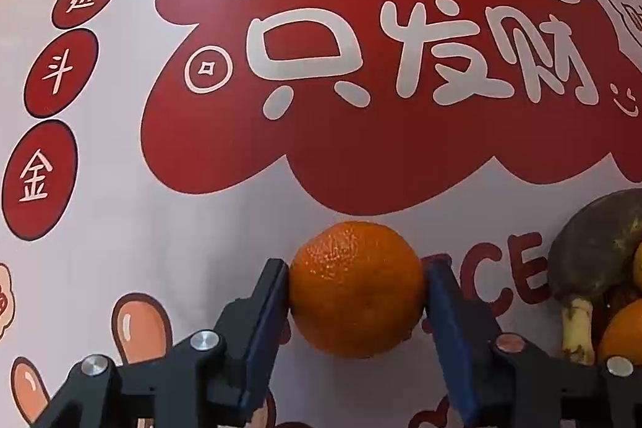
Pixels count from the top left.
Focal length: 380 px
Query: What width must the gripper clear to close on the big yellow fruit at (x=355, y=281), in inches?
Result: 1.6in
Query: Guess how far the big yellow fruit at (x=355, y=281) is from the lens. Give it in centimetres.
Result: 10.4cm
